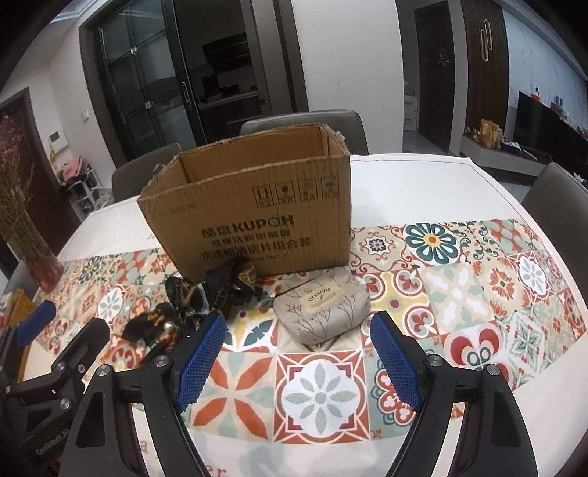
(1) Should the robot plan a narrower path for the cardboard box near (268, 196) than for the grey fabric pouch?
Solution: No.
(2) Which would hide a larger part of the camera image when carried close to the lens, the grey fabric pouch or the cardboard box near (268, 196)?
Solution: The cardboard box.
